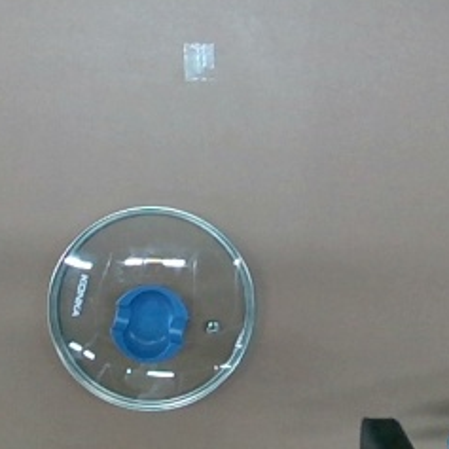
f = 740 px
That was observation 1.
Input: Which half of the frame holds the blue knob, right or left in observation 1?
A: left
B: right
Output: A
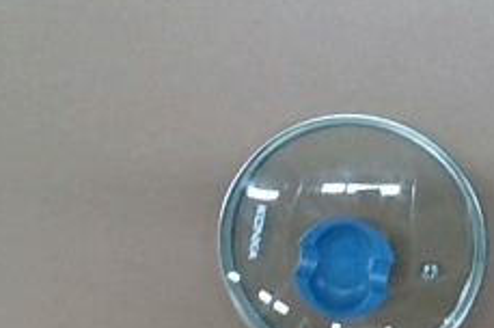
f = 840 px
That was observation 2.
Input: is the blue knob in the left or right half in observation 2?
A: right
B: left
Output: A
